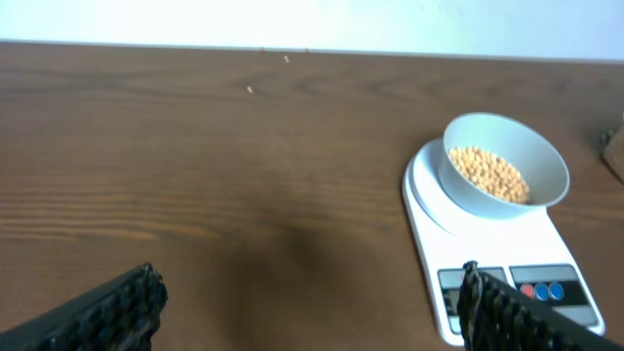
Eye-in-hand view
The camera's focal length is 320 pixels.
the bowl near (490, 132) left-right relation to gripper - right
the scale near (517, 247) lateral offset from the jaws - 20.1 centimetres to the right
end effector to the scale axial - 17.9 centimetres
gripper approach offset of the bowl - 26.1 centimetres
